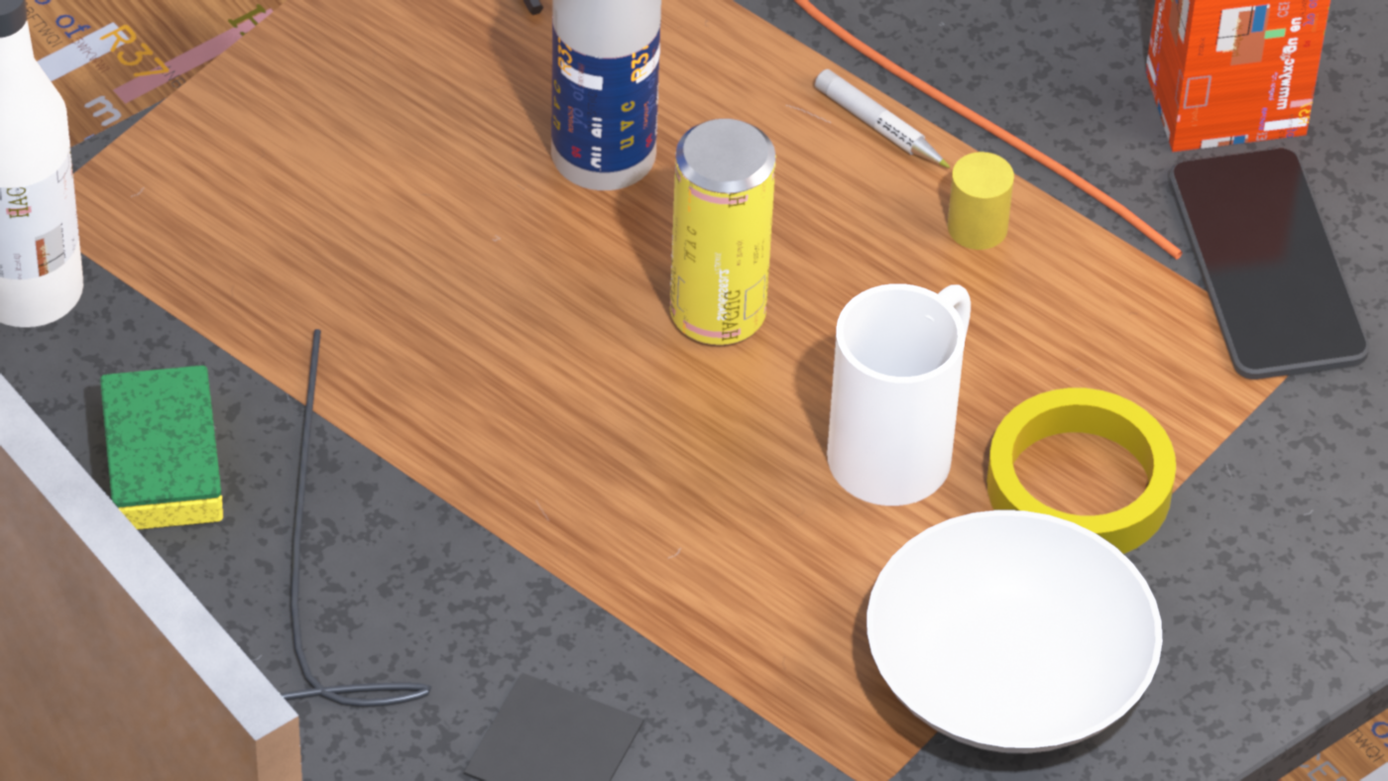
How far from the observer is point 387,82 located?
291.8 cm

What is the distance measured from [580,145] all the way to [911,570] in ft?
1.110

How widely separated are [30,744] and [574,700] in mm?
478

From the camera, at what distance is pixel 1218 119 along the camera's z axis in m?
2.886

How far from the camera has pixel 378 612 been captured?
2680 millimetres

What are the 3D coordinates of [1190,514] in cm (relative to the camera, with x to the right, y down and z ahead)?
(26.5, 6.7, 273.6)

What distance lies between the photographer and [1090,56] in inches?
116.00

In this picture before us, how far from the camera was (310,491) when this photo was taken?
2730mm

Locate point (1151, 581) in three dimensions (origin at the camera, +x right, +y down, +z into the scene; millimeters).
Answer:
(242, 101, 2707)

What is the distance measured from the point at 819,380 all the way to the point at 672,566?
15.2 centimetres

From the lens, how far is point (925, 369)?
2.737 m

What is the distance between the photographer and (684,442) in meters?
2.758

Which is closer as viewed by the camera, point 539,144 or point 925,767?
point 925,767

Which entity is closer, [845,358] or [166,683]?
[166,683]

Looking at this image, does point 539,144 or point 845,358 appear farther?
point 539,144

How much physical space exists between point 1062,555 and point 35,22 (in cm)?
166.2

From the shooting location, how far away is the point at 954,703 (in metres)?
2.648
